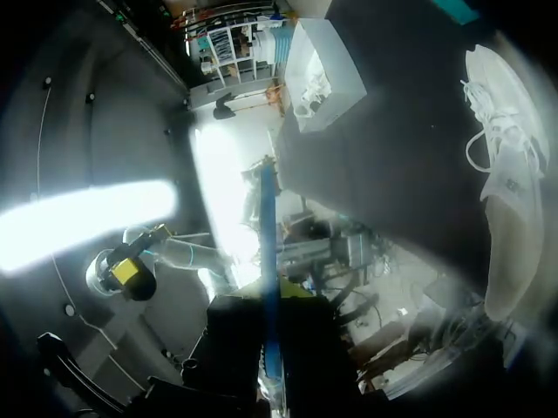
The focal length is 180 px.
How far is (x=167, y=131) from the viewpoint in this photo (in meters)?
3.525

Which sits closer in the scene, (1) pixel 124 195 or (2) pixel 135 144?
(1) pixel 124 195

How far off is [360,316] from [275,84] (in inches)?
223.76

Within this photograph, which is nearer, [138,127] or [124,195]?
[124,195]

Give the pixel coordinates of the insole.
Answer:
(268, 252)

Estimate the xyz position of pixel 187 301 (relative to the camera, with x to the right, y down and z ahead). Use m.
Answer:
(-1.880, 1.999, 3.407)

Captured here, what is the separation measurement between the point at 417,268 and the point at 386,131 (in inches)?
54.13

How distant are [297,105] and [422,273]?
147.4cm

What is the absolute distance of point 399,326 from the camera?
4.469 ft

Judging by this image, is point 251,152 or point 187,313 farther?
point 251,152

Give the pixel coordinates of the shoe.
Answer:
[501, 174]

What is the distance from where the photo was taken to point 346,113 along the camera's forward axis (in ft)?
1.552

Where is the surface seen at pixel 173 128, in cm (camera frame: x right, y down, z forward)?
(-246.1, -206.3, 376.6)

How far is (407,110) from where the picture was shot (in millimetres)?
239

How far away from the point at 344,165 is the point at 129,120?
11.536 ft

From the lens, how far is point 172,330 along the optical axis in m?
2.660

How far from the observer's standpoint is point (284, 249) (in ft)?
7.232

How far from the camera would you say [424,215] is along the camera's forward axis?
10.96 inches

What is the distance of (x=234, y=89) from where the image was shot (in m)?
4.135
